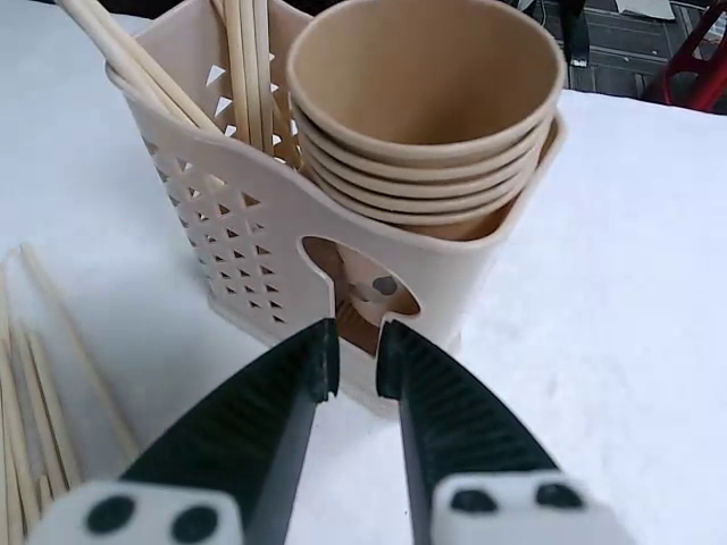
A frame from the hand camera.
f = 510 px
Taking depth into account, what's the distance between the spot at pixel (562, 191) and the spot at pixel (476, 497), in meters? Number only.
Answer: 0.347
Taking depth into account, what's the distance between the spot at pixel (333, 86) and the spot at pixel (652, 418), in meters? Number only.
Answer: 0.253
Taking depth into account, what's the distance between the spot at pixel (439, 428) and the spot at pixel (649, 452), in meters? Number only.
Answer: 0.235
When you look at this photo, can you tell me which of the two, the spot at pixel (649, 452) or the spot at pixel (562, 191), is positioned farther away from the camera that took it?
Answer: spot at pixel (562, 191)
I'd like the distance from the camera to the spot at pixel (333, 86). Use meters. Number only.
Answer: 0.160
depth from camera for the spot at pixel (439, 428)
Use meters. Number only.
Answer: 0.097
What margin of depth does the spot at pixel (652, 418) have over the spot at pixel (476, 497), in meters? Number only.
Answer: 0.209
